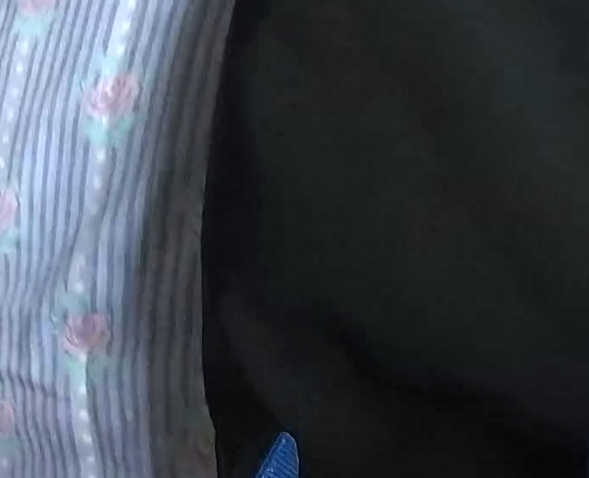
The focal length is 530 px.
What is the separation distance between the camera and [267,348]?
0.144 m

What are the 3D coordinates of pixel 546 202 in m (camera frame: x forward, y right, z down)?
(0.129, 0.066, -0.011)

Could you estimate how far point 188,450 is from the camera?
19.7cm

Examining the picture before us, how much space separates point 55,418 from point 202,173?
12.3cm

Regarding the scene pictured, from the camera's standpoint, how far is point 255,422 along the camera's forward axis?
0.146 metres

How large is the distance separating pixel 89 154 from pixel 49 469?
0.453 feet

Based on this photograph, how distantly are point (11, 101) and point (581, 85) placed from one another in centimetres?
23.0

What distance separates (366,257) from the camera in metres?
0.135

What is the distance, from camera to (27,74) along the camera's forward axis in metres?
0.213

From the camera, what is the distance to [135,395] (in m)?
0.201

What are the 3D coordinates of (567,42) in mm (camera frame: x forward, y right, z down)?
(130, 74, -59)

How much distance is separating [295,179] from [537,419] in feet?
0.309

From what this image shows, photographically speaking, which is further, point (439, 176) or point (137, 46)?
point (137, 46)

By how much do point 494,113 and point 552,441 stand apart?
94 mm

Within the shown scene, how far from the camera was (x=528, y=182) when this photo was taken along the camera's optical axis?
0.130 meters

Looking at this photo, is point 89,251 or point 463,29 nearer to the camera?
point 463,29

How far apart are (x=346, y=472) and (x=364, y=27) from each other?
0.124 meters

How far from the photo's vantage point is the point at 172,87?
199 mm

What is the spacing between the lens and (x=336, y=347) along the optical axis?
14.1 centimetres

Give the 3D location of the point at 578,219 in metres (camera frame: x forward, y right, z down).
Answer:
(0.128, 0.075, -0.007)

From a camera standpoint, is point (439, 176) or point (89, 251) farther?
point (89, 251)
